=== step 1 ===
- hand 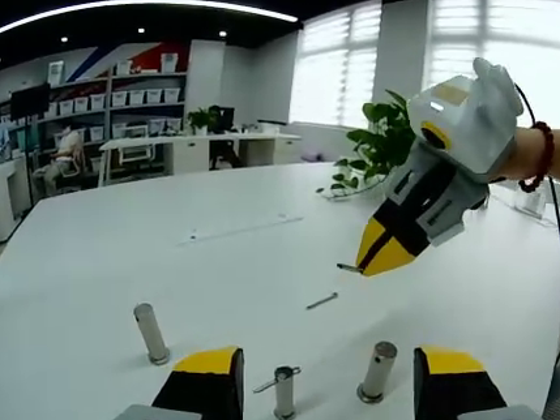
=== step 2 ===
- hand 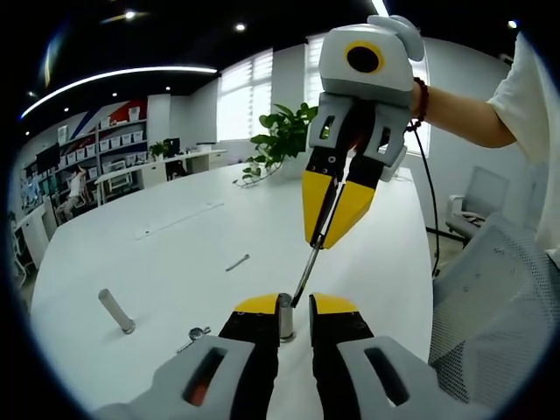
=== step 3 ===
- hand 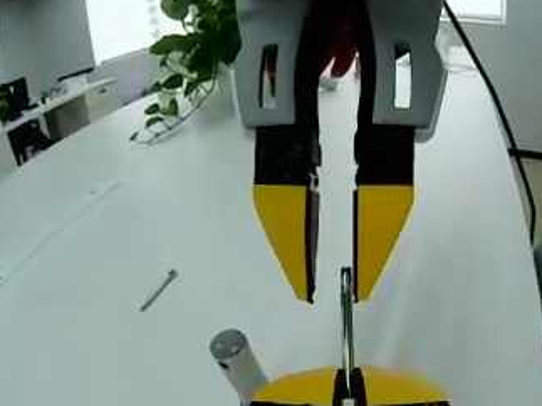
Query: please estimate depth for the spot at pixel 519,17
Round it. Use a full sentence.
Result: The depth of the spot at pixel 519,17 is 5 feet.
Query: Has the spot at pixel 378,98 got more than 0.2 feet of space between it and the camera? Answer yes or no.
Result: Yes.
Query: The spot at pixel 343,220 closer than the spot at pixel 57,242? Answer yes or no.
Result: Yes.
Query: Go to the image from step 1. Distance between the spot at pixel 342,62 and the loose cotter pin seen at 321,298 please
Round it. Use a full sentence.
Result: The distance of the spot at pixel 342,62 from the loose cotter pin seen at 321,298 is about 12 feet.
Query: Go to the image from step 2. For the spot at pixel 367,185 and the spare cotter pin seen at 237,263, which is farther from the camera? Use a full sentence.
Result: Checking the spot at pixel 367,185 against the spare cotter pin seen at 237,263, the farther from the camera turns out to be the spare cotter pin seen at 237,263.
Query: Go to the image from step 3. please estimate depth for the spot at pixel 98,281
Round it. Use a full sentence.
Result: The camera sees the spot at pixel 98,281 at a depth of 1 foot.
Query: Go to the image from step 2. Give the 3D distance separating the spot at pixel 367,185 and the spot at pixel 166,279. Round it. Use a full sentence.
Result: In the real scene, the spot at pixel 367,185 and the spot at pixel 166,279 are separated by 1 foot, point to point.
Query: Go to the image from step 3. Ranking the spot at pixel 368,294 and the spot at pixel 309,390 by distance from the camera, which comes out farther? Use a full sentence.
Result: Between the spot at pixel 368,294 and the spot at pixel 309,390, the greater distance from the camera belongs to the spot at pixel 368,294.
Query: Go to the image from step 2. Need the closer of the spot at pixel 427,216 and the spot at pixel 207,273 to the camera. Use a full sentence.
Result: Comparing the spot at pixel 427,216 with the spot at pixel 207,273, the nearer to the camera is the spot at pixel 207,273.
